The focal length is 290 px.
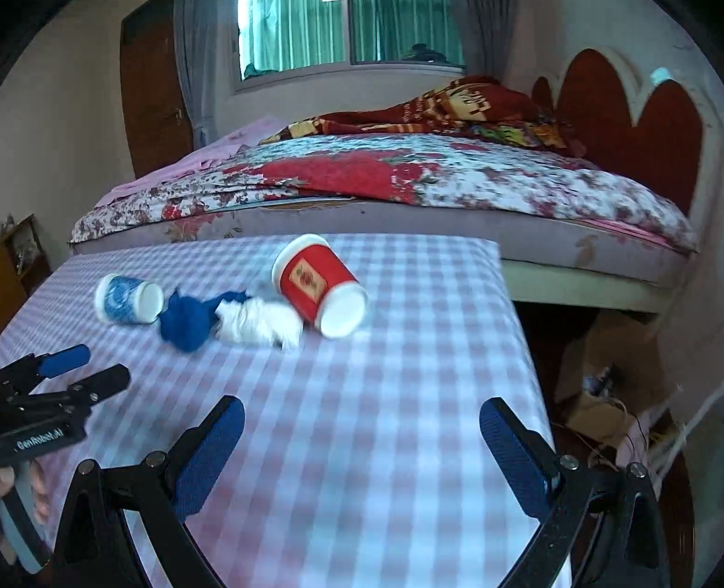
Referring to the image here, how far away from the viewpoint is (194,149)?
5.433ft

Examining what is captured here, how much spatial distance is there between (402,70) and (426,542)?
2.030 meters

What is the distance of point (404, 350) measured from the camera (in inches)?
9.34

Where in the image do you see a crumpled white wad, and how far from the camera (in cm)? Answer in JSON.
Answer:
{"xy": [257, 322], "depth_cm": 23.6}

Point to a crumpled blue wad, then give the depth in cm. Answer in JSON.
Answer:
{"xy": [187, 322], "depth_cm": 23.4}

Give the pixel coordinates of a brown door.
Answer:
(154,100)

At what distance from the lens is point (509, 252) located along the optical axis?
0.482 m

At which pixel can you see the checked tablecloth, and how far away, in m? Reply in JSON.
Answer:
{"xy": [405, 367], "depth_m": 0.224}

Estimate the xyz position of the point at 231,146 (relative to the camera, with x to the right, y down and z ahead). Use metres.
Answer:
(-0.525, -0.609, 0.971)

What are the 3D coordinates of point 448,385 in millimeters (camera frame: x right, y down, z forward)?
(67, 69, 204)

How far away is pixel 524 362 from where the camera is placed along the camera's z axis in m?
0.220

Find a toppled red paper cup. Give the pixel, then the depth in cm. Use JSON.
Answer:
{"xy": [318, 290], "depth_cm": 23.6}

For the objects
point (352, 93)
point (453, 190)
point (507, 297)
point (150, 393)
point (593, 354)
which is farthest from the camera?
point (352, 93)

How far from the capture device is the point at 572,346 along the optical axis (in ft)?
2.293

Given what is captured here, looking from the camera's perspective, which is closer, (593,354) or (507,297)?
(507,297)

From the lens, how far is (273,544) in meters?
0.114

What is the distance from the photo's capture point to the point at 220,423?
0.278 ft

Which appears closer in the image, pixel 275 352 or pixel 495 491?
pixel 495 491

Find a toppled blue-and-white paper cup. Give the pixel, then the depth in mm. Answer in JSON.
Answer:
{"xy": [126, 299], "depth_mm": 259}

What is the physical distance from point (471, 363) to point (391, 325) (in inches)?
3.21

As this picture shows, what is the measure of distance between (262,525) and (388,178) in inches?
19.26

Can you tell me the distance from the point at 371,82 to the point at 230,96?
3.268ft

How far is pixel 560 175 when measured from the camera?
45.0cm
